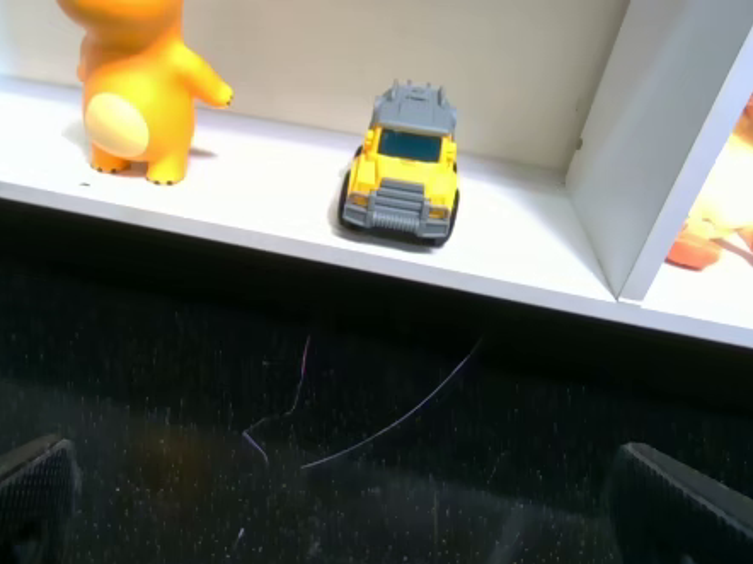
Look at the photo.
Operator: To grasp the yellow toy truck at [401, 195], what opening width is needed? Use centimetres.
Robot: 5.2 centimetres.
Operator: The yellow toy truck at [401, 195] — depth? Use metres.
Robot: 0.282 metres.
